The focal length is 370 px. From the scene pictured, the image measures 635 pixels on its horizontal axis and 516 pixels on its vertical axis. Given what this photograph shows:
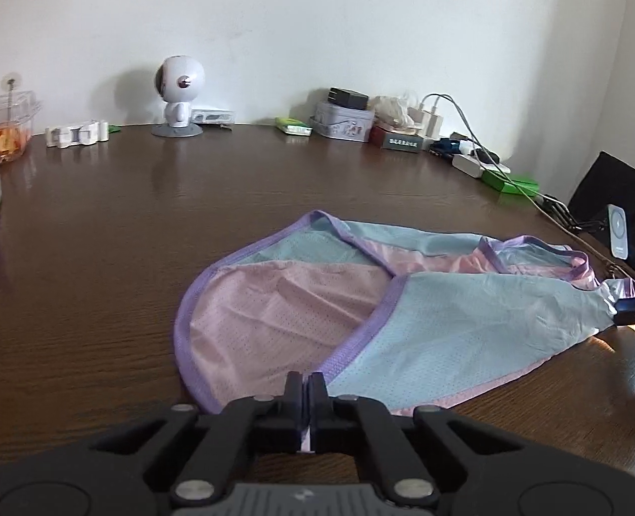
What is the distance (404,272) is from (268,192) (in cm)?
19.1

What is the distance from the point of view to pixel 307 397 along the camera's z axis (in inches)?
4.71

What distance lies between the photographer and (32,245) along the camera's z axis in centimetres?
24.6

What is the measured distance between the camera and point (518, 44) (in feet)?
2.624

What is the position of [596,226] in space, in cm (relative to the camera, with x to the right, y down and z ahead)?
(51.8, -7.1, 55.3)

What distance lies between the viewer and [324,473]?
0.152 meters

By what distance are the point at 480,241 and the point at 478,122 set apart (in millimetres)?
696

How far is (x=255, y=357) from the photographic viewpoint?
19.9 centimetres

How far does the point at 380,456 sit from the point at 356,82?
783 millimetres

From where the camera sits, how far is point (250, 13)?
56.5 cm

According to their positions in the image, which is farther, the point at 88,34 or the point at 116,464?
the point at 88,34

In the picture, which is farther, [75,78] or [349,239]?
[75,78]

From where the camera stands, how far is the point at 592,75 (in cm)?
96.3

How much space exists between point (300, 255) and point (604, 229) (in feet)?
1.892

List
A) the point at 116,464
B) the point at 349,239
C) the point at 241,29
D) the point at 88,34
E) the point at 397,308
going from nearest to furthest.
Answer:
the point at 116,464 < the point at 397,308 < the point at 349,239 < the point at 88,34 < the point at 241,29

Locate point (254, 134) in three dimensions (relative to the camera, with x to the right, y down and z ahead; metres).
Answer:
(-0.107, -0.217, 0.621)

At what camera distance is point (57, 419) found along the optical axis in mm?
140

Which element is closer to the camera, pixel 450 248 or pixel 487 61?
pixel 450 248

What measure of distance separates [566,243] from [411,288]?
442 millimetres

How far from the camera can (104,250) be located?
263 mm

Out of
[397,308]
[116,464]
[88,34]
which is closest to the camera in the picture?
[116,464]

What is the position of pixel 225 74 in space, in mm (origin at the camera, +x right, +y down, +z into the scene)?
(-166, -340, 616)

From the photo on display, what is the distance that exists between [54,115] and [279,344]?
1.990ft
